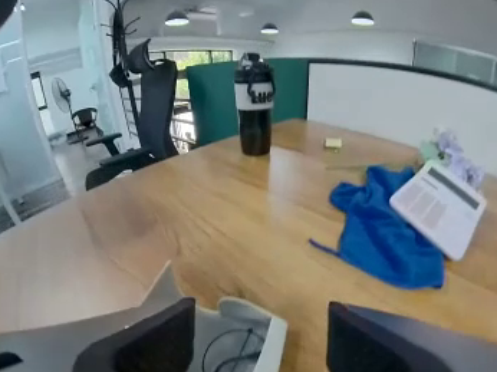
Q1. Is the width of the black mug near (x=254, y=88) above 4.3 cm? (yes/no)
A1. Yes.

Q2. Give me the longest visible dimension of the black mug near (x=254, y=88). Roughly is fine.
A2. Approx. 22 cm.

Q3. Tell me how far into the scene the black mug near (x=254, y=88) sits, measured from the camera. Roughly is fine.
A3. Approx. 40 cm.

